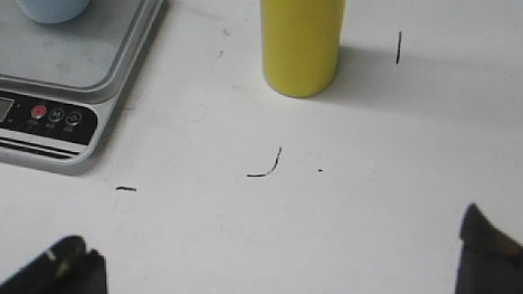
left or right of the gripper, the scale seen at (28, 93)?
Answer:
left
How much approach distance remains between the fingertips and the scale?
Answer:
12.6 in
